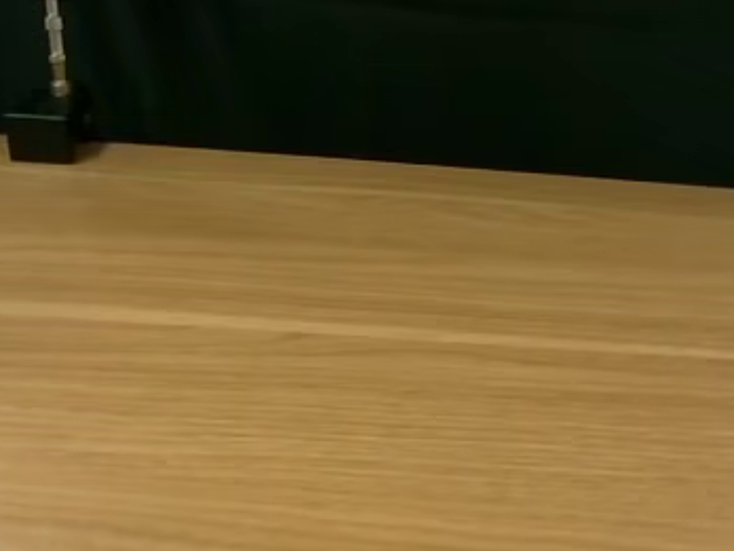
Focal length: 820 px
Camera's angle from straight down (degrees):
60°
